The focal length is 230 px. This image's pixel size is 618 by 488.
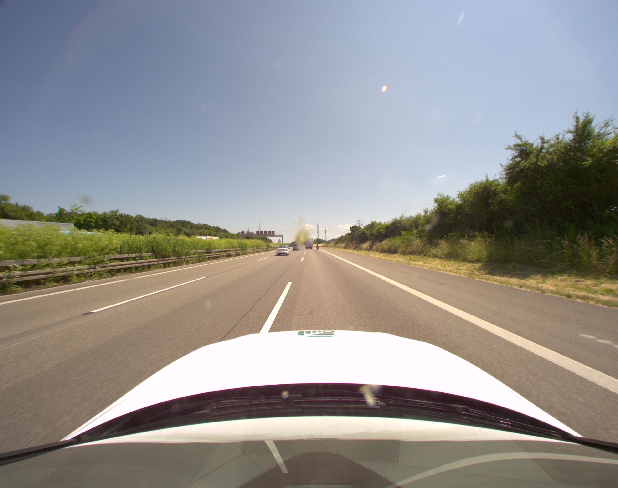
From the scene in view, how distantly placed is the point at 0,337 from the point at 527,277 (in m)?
15.8

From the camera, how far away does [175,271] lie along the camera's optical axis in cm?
1502

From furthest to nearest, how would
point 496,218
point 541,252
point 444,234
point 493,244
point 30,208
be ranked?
point 30,208, point 444,234, point 496,218, point 493,244, point 541,252

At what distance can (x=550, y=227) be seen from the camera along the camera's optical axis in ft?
38.8

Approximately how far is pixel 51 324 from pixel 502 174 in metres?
17.8

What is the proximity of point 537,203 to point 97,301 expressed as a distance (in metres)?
19.5

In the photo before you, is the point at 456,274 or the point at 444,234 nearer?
the point at 456,274

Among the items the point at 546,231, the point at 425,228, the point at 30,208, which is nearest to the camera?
the point at 546,231

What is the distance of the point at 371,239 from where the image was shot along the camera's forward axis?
4597 cm

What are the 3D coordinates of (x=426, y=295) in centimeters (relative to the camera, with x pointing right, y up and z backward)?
(327, -150, -665)

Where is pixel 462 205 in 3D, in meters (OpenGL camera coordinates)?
(13.74, 3.38, -21.30)

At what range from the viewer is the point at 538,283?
7827mm

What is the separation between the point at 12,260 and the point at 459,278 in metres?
16.5

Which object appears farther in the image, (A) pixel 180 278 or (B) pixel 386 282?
(A) pixel 180 278

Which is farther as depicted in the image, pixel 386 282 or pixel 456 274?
pixel 456 274

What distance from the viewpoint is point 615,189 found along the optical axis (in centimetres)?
994

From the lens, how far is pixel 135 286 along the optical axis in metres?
9.55

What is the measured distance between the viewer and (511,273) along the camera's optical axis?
10702 millimetres

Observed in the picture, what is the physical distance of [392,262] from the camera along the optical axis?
18.1 metres

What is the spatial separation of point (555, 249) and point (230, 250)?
29266mm

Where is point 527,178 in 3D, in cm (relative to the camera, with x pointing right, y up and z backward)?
(1095, 321, -1179)

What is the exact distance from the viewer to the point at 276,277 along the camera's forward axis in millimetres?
11064

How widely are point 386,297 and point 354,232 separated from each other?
2137 inches
